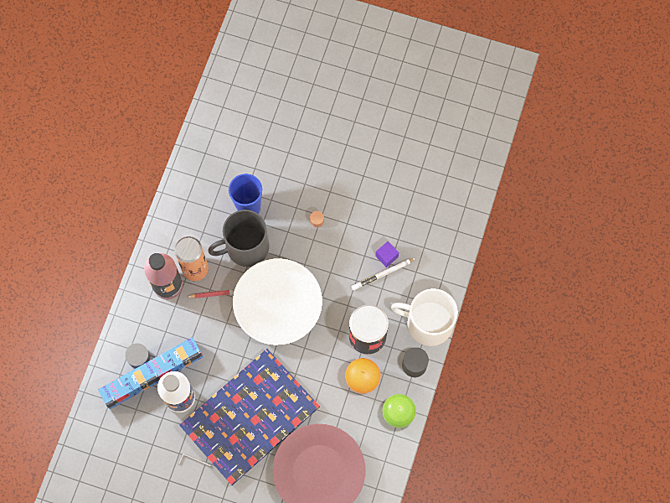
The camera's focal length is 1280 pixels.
**Along the viewing direction, how far away is the mug at <430, 316>? [m] Digits only.**
2.55

**Where along the depth axis is the block at <387, 254>, counting from the camera? [m] Digits only.**
2.56

**distance from camera to the cup at <246, 192>? [m] Digits only.**
2.60

**What's the z-distance of the bottle at <176, 391> from the camera? [m] Digits only.**
2.38

**What's the distance from my viewpoint to the spot at <457, 324>? [m] Digits only.**
3.17

**Report the depth value at the spot at <95, 144>. [m] Digits only.**
3.31

